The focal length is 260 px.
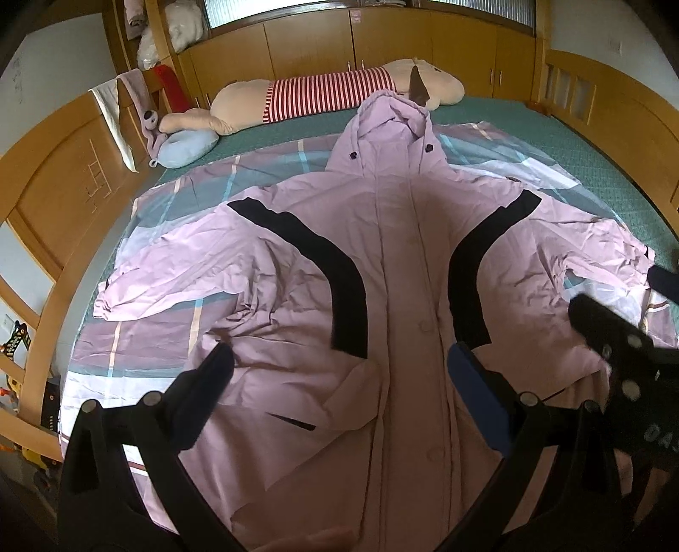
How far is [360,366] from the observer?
0.26 metres

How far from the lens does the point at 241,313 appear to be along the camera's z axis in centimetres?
30.4

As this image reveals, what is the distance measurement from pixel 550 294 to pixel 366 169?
398 mm

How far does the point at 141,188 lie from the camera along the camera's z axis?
68.9 cm

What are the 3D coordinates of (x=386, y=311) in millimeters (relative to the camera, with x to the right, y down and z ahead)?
(58, 50, 315)

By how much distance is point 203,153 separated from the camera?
0.78m

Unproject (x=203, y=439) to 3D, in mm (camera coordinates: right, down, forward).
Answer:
(-135, 168, 193)

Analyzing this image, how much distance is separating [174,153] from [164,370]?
0.77 meters

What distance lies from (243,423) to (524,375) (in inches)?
11.58

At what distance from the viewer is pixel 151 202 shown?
2.059ft

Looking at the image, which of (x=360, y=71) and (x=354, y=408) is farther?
(x=360, y=71)

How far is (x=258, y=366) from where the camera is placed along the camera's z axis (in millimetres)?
254

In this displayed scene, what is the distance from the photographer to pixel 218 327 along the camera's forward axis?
0.933 ft

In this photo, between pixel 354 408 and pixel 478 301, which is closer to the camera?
pixel 354 408

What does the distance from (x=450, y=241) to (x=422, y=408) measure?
0.834 feet

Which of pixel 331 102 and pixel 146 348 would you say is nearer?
pixel 146 348

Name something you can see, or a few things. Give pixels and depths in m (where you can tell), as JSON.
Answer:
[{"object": "plaid sheet", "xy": [204, 195], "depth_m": 0.595}, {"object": "green mattress", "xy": [552, 140]}, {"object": "blue neck pillow", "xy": [187, 147], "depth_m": 0.725}, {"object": "long striped plush toy", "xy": [331, 94], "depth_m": 0.834}, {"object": "large pink hooded coat", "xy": [399, 263], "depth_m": 0.363}]

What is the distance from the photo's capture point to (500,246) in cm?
35.1
